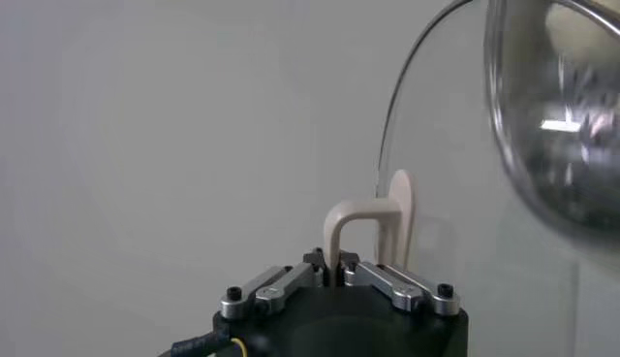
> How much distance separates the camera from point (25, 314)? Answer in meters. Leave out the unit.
0.79
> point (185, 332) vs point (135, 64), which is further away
point (185, 332)
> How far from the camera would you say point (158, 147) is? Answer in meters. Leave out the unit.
0.63
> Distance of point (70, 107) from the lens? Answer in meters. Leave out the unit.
0.65
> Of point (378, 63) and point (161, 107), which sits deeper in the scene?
point (161, 107)
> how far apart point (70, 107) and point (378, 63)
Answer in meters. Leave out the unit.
0.62
